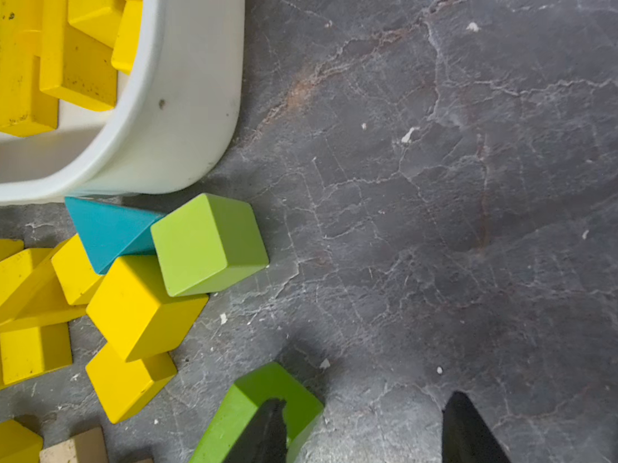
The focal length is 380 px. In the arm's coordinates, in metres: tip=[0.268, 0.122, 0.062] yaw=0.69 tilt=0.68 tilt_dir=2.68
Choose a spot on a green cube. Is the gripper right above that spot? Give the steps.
Green cube: at (207, 238)
Spot straight below the gripper: (404, 375)
Offset right in the image ~ -0.070 m
Offset up in the image ~ 0.049 m
Image right, in the arm's axes = (cos(yaw), sin(yaw)) = (cos(0.69), sin(0.69)) = (0.771, 0.637)
Image up, in the arm's axes = (-sin(yaw), cos(yaw)) = (-0.637, 0.771)
Move = offset right * image right + offset up * image up = -0.070 * (0.771, 0.637) + 0.049 * (-0.637, 0.771) = (-0.085, -0.007) m
New position = tip + move = (0.268, 0.122) + (-0.085, -0.007) = (0.183, 0.115) m
Distance to move = sqrt((-0.085)**2 + (-0.007)**2) = 0.085 m
Lined up (within 0.02 m)? 0.085 >= 0.02, so no
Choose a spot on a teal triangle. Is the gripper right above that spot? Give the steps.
Teal triangle: at (113, 227)
Spot straight below the gripper: (404, 375)
Offset right in the image ~ -0.118 m
Offset up in the image ~ 0.053 m
Image right, in the arm's axes = (cos(yaw), sin(yaw)) = (cos(0.69), sin(0.69)) = (0.771, 0.637)
Image up, in the arm's axes = (-sin(yaw), cos(yaw)) = (-0.637, 0.771)
Move = offset right * image right + offset up * image up = -0.118 * (0.771, 0.637) + 0.053 * (-0.637, 0.771) = (-0.125, -0.034) m
New position = tip + move = (0.268, 0.122) + (-0.125, -0.034) = (0.143, 0.088) m
Distance to move = sqrt((-0.125)**2 + (-0.034)**2) = 0.130 m
Lined up (within 0.02 m)? 0.130 >= 0.02, so no
